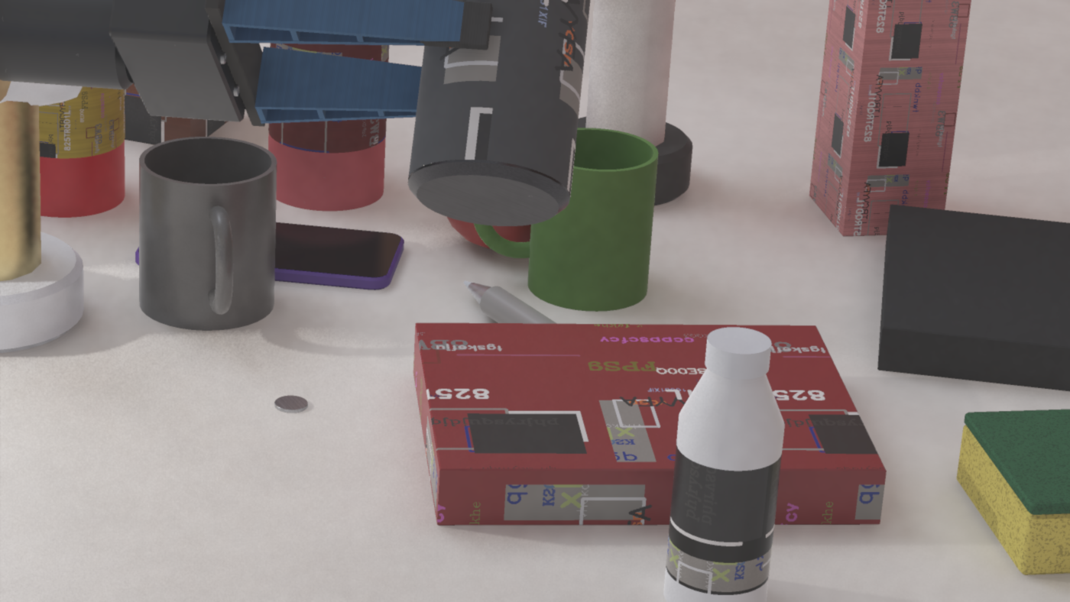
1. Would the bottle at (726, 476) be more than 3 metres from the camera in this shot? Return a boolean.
False
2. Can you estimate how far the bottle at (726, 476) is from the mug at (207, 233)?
Approx. 0.41 metres
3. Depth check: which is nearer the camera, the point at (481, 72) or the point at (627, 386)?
The point at (481, 72)
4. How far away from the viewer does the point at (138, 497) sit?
Approx. 1.39 metres
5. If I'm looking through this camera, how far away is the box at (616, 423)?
Approx. 1.43 metres
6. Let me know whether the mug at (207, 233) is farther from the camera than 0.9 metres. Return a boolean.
True
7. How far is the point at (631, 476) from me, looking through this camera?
Approx. 1.38 metres
